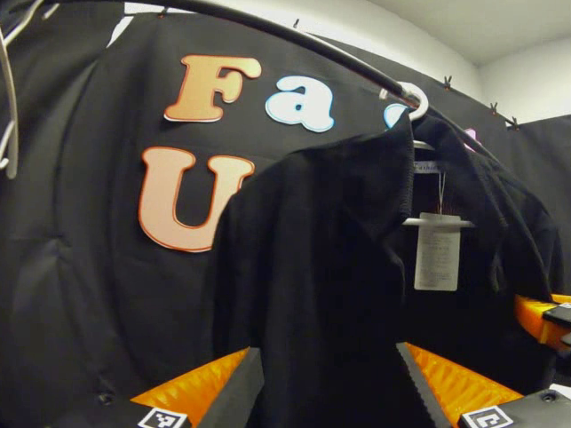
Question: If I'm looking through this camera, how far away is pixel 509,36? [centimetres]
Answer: Approximately 138.3 cm

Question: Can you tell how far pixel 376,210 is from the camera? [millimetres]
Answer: Approximately 264 mm

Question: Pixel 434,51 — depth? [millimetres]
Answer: Approximately 1571 mm

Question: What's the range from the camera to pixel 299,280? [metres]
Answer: Approximately 0.302 m

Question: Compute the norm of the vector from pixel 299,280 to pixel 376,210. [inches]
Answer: Approximately 4.7 in

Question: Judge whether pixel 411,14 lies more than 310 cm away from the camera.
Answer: No

